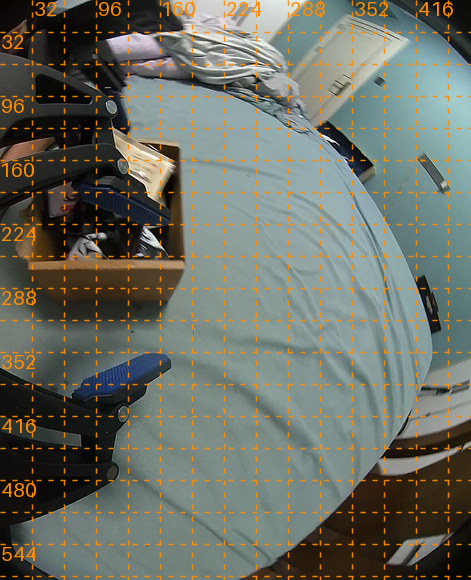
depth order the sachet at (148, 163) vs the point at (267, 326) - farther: The point at (267, 326).
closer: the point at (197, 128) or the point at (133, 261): The point at (133, 261).
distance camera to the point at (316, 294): 0.336 m.
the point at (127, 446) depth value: 0.153 m.
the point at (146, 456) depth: 0.155 m.
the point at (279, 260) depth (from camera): 0.326 m.
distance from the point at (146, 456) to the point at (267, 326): 0.202 m.
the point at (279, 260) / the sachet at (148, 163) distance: 0.226 m.
